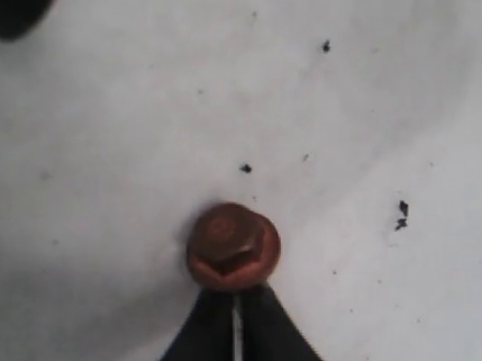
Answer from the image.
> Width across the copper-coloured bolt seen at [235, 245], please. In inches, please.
0.7 inches.
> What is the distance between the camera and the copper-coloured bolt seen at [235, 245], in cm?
11.2 centimeters.
